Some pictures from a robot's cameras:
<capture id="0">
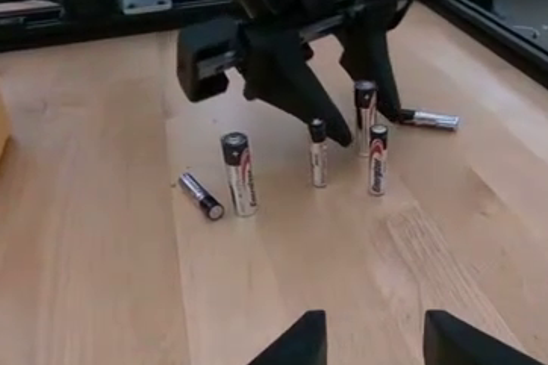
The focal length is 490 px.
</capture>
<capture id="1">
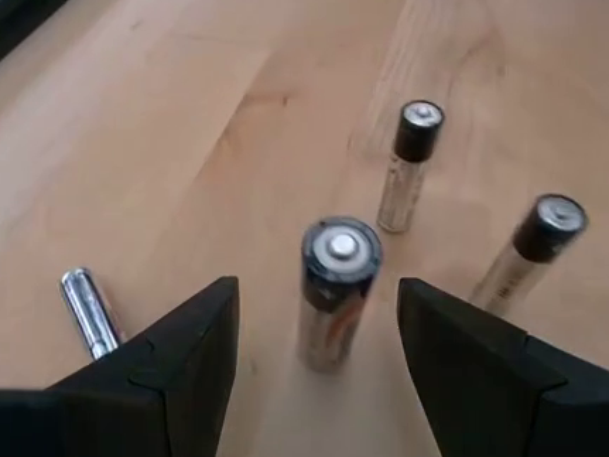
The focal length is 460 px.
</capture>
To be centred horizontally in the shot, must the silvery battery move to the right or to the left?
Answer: right
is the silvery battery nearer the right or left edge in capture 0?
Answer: right
